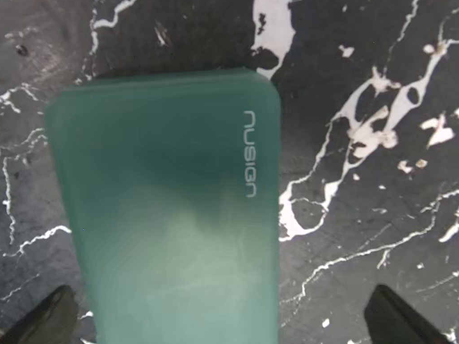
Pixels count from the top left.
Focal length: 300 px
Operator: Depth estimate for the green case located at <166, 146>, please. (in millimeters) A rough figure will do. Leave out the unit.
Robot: 87
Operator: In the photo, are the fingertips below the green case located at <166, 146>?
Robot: yes
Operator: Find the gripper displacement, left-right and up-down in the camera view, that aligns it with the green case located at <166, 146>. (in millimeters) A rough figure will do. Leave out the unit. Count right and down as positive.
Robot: -17, -45
